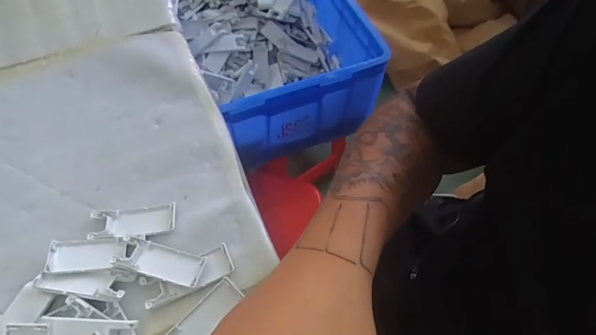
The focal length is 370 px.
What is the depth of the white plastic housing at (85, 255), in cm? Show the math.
Edges: (47, 257), (125, 253)
Physical span ≈ 9.4 cm
Span in the image = sqrt((125 - 47)^2 + (257 - 253)^2) = 78 px
Depth = focal length * physical span / span in the image = 370 * 9.4 / 78 = 44.6 cm
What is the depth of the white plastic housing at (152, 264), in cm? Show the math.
Edges: (112, 257), (197, 281)
Physical span ≈ 10.5 cm
Span in the image = sqrt((197 - 112)^2 + (281 - 257)^2) = 88 px
Depth = focal length * physical span / span in the image = 370 * 10.5 / 88 = 44.1 cm
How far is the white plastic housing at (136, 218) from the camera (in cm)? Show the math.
Edges: (88, 234), (175, 225)
Physical span ≈ 11.1 cm
Span in the image = sqrt((175 - 88)^2 + (234 - 225)^2) = 87 px
Depth = focal length * physical span / span in the image = 370 * 11.1 / 87 = 47.2 cm
